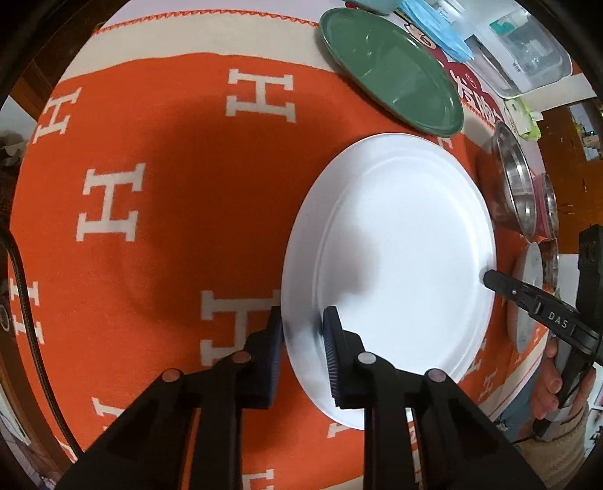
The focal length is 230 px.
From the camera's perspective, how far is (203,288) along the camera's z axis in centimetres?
11.6

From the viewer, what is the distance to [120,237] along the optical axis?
100 mm

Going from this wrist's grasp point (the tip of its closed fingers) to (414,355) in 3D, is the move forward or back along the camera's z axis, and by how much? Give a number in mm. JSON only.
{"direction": "forward", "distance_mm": 27}

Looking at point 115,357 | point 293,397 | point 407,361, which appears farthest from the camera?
point 407,361

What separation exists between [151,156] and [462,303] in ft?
0.891

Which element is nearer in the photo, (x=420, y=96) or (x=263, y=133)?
(x=263, y=133)

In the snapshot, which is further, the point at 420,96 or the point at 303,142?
the point at 420,96

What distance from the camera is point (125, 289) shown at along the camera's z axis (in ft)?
0.332

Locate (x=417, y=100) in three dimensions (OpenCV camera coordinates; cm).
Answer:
(11.8, -15.6, 17.2)

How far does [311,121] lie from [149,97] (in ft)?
0.370

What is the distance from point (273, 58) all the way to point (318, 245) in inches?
5.79

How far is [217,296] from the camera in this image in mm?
119

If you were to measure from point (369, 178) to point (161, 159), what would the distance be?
127 mm

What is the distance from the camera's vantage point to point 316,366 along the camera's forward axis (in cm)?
11.6

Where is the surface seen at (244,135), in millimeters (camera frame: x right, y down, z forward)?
(-34, -72, 123)

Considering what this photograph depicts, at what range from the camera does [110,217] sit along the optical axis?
98 millimetres

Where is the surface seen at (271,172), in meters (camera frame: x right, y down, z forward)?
(-0.017, -0.048, 0.128)

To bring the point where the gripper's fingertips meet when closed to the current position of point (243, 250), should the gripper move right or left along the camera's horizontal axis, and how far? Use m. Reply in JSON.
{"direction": "left", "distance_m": 0.030}

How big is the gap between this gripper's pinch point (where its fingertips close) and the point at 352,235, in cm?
5.7

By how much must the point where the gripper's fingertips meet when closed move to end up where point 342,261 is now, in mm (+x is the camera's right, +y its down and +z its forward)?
(25, -32, 4)

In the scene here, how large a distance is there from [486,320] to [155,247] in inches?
11.40

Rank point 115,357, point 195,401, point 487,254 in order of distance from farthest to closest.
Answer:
point 487,254
point 115,357
point 195,401

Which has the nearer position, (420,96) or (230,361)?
(230,361)

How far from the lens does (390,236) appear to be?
0.148 metres

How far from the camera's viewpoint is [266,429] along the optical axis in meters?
0.125

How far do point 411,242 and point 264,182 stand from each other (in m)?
0.110

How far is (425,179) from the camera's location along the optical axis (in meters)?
0.155
